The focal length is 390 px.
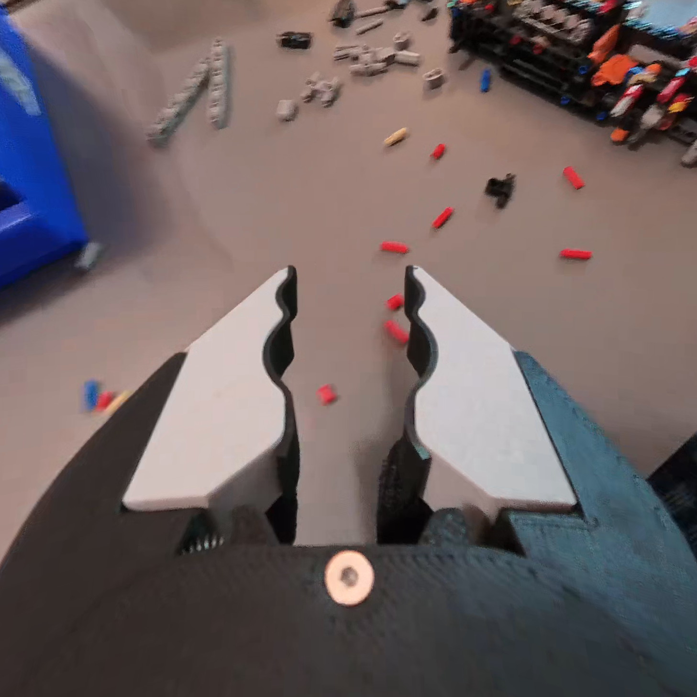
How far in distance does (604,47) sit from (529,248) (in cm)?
13.6

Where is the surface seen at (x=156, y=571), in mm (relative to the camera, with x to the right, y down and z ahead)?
(-25, 28, 53)

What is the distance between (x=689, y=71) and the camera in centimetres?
19.9

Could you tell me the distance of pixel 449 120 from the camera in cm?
24.8

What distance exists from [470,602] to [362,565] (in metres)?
0.014

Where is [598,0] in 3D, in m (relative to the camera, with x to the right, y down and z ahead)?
(0.161, -0.225, 0.225)

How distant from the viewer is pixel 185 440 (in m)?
0.074

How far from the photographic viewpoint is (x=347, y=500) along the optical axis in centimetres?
19.4

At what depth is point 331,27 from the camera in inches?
11.15

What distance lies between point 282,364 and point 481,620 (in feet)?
0.246

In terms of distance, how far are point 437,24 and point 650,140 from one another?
17.6cm

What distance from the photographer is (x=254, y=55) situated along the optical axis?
0.927ft

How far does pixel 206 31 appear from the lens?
0.295m

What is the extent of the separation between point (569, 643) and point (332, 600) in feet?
0.090

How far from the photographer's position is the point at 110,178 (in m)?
0.262

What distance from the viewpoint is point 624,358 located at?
0.198 m

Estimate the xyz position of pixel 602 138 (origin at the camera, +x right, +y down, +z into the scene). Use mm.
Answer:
(163, -136, 233)
